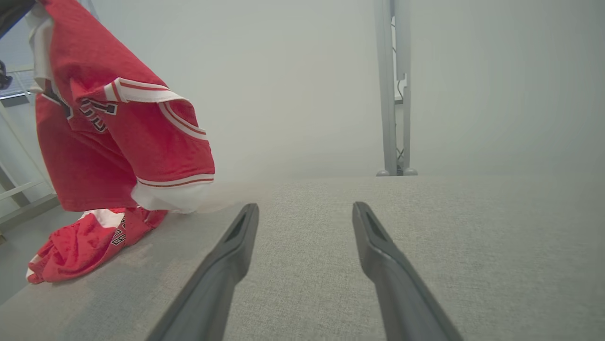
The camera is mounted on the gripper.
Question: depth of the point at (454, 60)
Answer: around 52 cm

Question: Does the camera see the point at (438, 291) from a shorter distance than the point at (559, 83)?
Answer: yes

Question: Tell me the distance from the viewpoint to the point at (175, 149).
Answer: around 30 cm

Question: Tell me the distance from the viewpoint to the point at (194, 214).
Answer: around 42 cm

